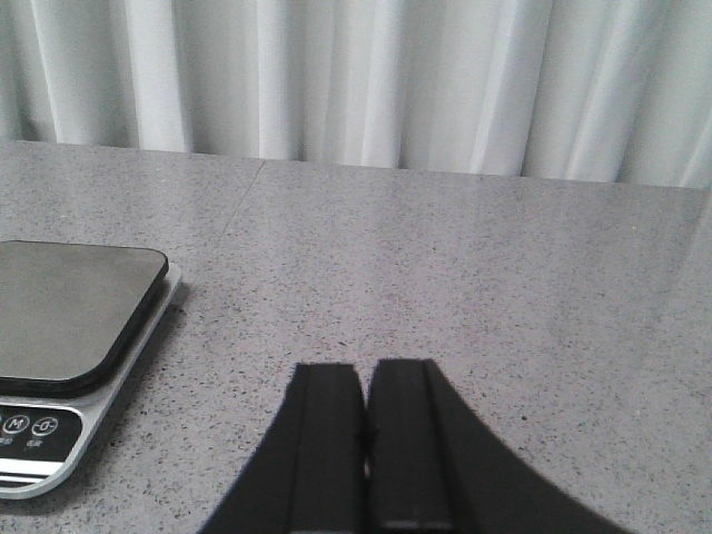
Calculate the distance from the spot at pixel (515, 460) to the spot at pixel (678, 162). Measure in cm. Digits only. 74
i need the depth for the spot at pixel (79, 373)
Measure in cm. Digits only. 30
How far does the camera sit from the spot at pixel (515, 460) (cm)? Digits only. 8
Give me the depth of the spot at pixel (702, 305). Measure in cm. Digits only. 45
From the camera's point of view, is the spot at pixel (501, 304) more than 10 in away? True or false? True
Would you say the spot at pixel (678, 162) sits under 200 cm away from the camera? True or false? True
